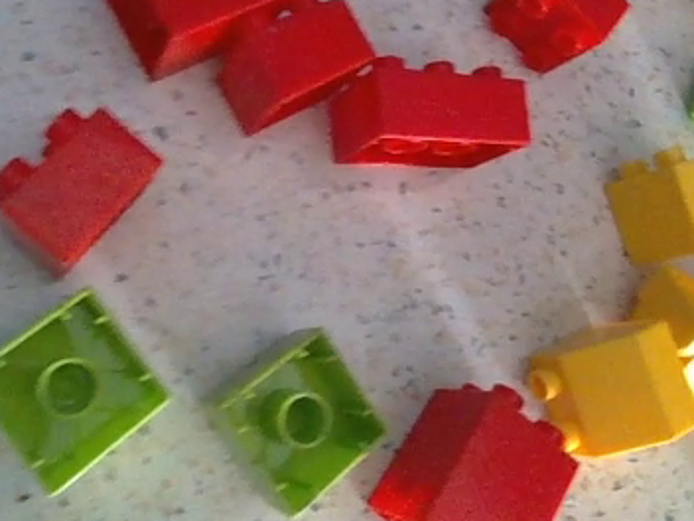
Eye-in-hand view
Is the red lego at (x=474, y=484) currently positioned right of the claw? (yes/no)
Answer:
yes
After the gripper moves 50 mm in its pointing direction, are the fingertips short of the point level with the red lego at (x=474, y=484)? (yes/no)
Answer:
yes
